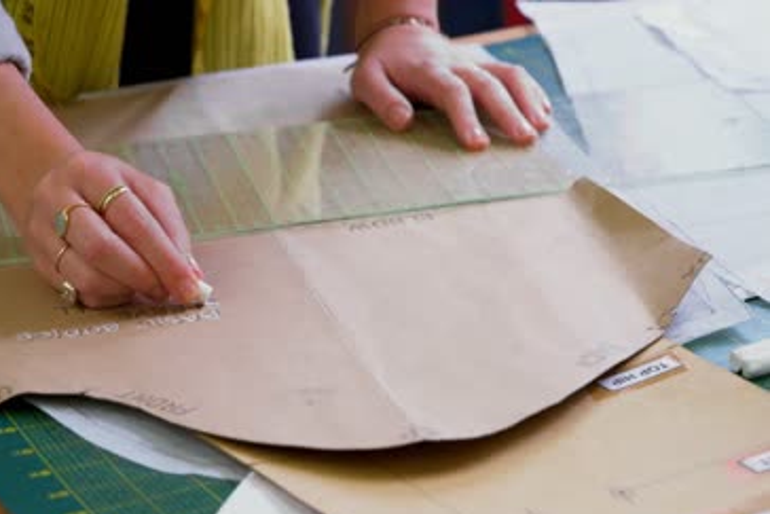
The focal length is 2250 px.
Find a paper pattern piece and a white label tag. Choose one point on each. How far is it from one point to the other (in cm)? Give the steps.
Paper pattern piece: at (358, 322), depth: about 145.0 cm
White label tag: at (639, 373), depth: about 139.4 cm
Offset in the image plane: about 17.5 cm
Depth offset = 145.0 - 139.4 = 5.6 cm
Distance = sqrt(offset in the image plane^2 + depth offset^2) = sqrt(17.5^2 + 5.6^2) = 18.4 cm
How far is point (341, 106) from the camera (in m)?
1.817
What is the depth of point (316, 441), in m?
1.317
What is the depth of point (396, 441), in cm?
131.2
